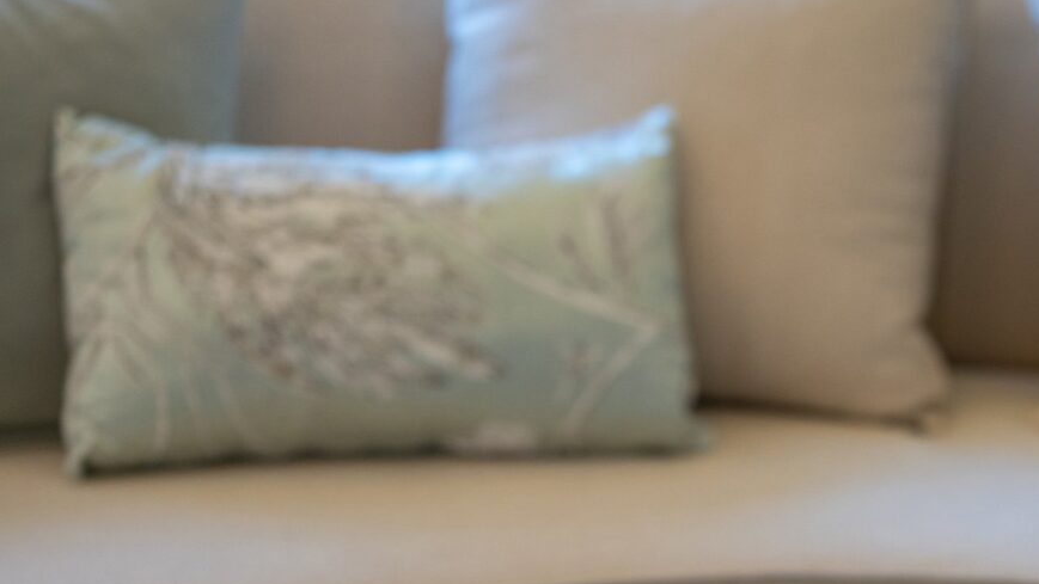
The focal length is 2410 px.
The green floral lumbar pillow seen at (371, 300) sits 1786 millimeters from the camera.
